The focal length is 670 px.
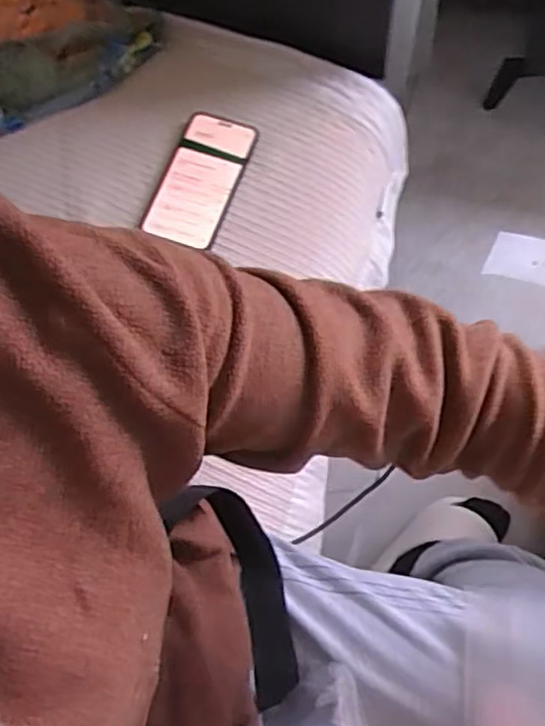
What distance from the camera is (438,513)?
93.5 centimetres

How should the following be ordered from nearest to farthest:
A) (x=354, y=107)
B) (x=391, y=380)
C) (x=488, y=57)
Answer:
(x=391, y=380) < (x=354, y=107) < (x=488, y=57)

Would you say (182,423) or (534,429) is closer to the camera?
(182,423)

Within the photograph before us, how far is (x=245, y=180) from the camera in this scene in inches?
29.47

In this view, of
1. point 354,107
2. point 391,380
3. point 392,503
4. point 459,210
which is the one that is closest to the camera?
point 391,380

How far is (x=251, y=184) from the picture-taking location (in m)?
0.753

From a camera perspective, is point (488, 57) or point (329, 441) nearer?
point (329, 441)

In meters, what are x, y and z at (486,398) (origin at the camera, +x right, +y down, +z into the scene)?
(0.103, 0.017, 0.319)

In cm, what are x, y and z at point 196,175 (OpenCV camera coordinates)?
(-8.6, -21.3, 75.0)

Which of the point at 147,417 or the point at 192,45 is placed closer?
the point at 147,417

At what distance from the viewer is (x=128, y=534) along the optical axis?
277 mm

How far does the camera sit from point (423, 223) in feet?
3.859

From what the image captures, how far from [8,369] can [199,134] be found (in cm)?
58.8

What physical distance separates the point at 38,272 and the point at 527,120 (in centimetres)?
115.3

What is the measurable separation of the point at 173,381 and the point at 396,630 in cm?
33.7

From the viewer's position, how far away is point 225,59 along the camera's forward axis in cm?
80.4

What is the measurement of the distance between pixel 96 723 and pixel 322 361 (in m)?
0.171

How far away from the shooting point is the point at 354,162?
0.770m

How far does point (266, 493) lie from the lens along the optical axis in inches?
26.56

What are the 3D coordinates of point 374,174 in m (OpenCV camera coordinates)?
(0.122, -0.224, 0.779)

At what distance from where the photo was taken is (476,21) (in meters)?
1.299

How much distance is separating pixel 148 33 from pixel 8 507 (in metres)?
0.721

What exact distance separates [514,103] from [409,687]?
103.9 centimetres
